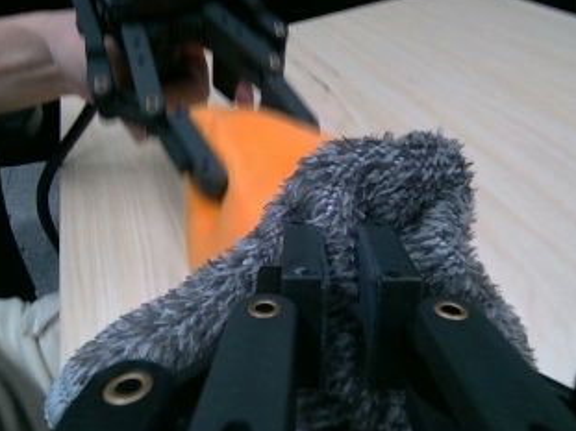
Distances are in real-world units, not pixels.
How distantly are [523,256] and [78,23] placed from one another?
26.8 centimetres

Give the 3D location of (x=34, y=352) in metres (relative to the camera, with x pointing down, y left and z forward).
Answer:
(0.107, 0.198, 0.316)

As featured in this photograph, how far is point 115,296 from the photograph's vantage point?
0.814ft

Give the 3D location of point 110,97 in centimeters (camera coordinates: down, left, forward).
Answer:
(-5.2, 7.7, 17.5)

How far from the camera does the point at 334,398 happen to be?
0.082 metres

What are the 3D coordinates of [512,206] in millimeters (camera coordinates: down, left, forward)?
(-6, -151, 268)

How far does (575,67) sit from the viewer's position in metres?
0.398

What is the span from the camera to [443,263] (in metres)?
0.089

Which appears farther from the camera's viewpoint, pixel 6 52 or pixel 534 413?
pixel 6 52

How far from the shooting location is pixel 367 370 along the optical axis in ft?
0.256

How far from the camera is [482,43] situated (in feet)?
1.505

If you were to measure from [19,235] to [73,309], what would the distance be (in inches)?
51.93

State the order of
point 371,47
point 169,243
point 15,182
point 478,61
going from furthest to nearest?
point 15,182 > point 371,47 > point 478,61 > point 169,243

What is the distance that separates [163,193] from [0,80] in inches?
5.47

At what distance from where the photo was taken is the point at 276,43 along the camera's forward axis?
20.3 cm

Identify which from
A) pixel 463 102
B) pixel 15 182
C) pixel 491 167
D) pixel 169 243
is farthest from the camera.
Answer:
pixel 15 182

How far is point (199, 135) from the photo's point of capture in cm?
16.5

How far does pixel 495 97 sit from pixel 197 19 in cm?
29.3

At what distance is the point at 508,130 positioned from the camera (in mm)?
330

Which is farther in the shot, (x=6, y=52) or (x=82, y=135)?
(x=82, y=135)

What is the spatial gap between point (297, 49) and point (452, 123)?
0.770ft

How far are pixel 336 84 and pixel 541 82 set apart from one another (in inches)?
7.82

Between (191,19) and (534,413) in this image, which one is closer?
(534,413)
